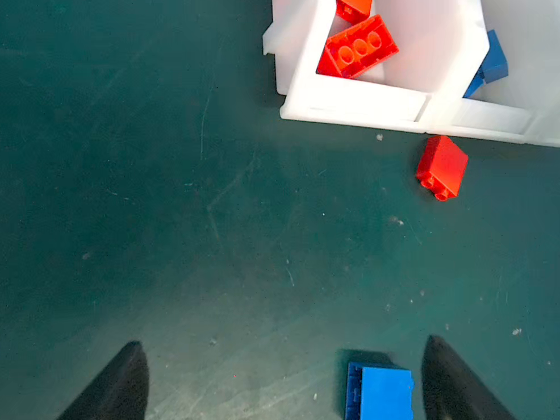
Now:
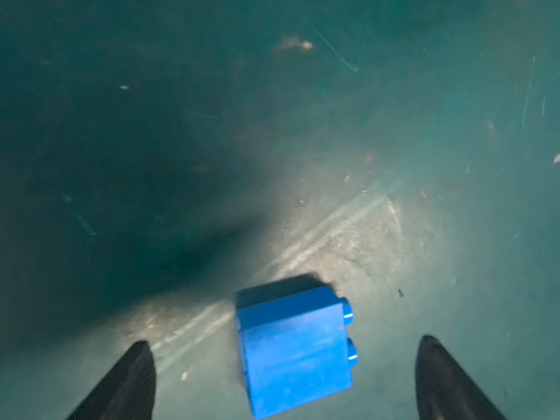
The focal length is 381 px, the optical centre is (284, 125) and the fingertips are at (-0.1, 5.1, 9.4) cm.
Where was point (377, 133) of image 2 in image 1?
[427, 281]
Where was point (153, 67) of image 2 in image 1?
[337, 209]
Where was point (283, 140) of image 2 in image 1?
[383, 267]
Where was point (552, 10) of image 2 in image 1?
[510, 245]
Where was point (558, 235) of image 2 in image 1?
[515, 385]
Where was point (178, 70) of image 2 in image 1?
[346, 214]
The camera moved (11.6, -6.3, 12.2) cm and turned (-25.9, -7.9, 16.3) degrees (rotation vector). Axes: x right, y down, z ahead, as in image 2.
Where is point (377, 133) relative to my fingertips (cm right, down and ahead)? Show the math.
Match in image 1: (427, 281)
Lens distortion: small
Without the rotation = (427, 281) rotated by (25.9, 7.9, -16.3) degrees = (496, 53)
Shift in x = 496 − 377 = 119 px
Pixels from centre = 496 − 284 = 212 px
Depth = (focal length × move right − pixels from centre × move ahead) / shift = (381 × 11.6 − 212 × 12.2) / 119 = (4419.6 − 2586.4) / 119 = 1833.2 / 119 = 15.4 cm
Right of the camera = (x − centre x) × depth / focal length = (377 − 284) × 15.4 / 381 = 3.8 cm
Down from the camera = (y − centre y) × depth / focal length = (133 − 125) × 15.4 / 381 = 0.3 cm
Offset = (right, down, depth) − fingertips = (3.8, 0.3, 15.4) − (-0.1, 5.1, 9.4) = (3.9, -4.8, 6.0) cm
Would the fingertips close on that exact spot? no
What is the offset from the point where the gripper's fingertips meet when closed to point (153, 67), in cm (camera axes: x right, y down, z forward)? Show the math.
Match in image 1: (337, 209)
Lens distortion: small
Without the rotation = (337, 209) rotated by (25.9, 7.9, -16.3) degrees = (391, 8)
Shift in x = 391 − 153 = 238 px
Pixels from centre = 391 − 284 = 107 px
Depth = (focal length × move right − pixels from centre × move ahead) / shift = (381 × 11.6 − 107 × 12.2) / 238 = (4419.6 − 1305.4) / 238 = 3114.2 / 238 = 13.1 cm
Right of the camera = (x − centre x) × depth / focal length = (153 − 284) × 13.1 / 381 = -4.5 cm
Down from the camera = (y − centre y) × depth / focal length = (67 − 125) × 13.1 / 381 = -2.0 cm
Offset = (right, down, depth) − fingertips = (-4.5, -2.0, 13.1) − (-0.1, 5.1, 9.4) = (-4.4, -7.1, 3.7) cm
Would the fingertips close on that exact spot? no
